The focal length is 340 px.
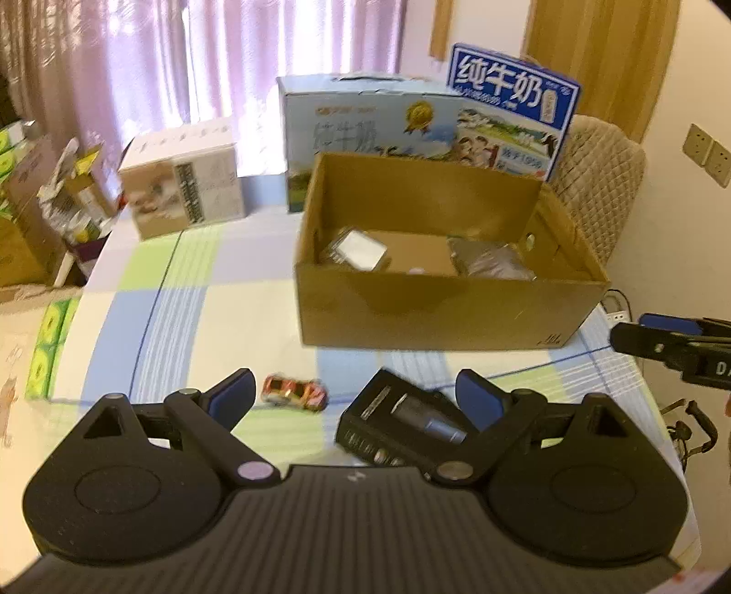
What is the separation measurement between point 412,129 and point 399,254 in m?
0.193

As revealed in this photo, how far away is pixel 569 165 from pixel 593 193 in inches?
5.43

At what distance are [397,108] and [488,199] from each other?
0.613 feet

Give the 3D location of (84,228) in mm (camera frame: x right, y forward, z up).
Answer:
(-790, 743, 183)

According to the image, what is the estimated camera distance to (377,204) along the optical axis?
0.473 meters

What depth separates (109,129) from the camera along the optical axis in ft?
3.468

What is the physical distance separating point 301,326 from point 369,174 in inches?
8.81

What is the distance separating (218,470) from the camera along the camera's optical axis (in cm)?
6.1

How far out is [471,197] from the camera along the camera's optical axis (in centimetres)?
45.8

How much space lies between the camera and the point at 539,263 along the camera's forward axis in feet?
1.476

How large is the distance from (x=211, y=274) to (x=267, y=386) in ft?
0.640

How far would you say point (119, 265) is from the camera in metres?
0.426

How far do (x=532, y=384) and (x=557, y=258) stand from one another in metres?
0.172

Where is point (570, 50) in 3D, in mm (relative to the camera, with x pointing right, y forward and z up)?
(438, 461, 492)

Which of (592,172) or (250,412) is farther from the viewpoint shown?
(592,172)

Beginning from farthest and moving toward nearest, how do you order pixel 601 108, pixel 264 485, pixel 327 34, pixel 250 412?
pixel 327 34, pixel 601 108, pixel 250 412, pixel 264 485

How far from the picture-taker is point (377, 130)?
18.05 inches

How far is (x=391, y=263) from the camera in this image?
0.469 m

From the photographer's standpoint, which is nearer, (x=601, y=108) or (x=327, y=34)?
(x=601, y=108)

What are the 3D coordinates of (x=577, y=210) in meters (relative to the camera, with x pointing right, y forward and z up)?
(0.553, 0.708, 0.202)

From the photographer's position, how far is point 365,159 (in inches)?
16.44

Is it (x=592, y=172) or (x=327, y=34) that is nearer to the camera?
(x=592, y=172)

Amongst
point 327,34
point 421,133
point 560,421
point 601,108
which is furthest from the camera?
point 327,34
